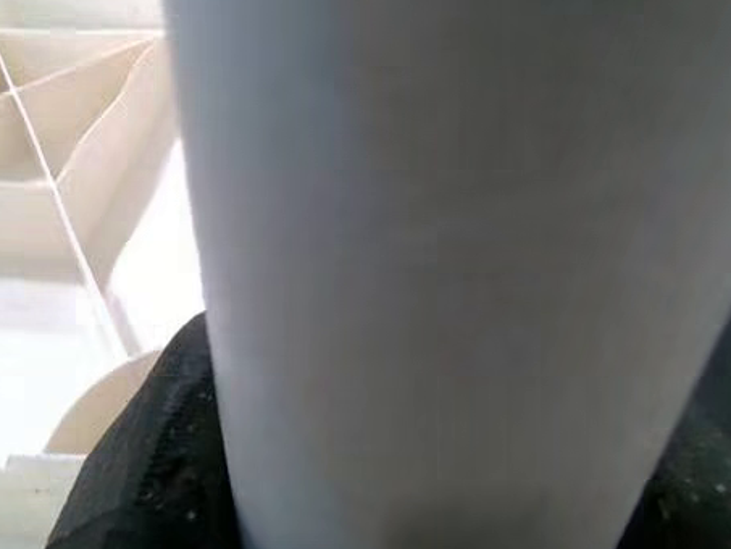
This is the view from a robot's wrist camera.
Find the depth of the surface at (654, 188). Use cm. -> 4.4 cm
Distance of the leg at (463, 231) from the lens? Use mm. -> 45 mm
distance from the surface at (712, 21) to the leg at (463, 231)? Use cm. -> 1.9 cm
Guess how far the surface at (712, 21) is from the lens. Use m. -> 0.038 m
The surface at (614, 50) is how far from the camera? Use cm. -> 3.8 cm
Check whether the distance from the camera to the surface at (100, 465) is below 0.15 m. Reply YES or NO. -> YES
